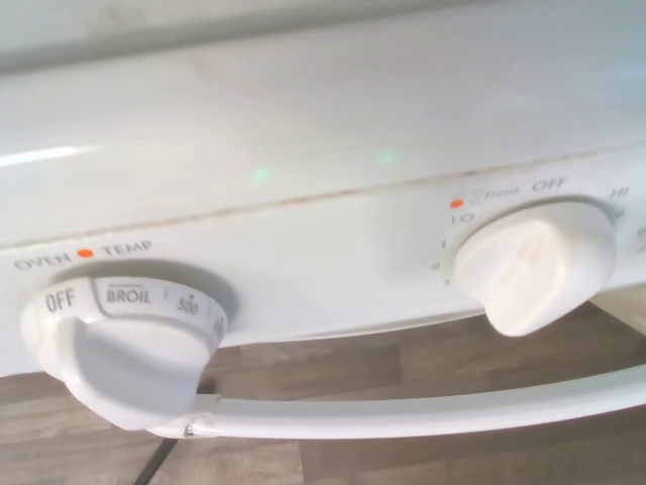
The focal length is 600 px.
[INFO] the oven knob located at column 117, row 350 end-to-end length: 5 centimeters.
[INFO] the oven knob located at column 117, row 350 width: 4 centimeters.
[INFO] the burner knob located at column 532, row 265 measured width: 5 centimeters.
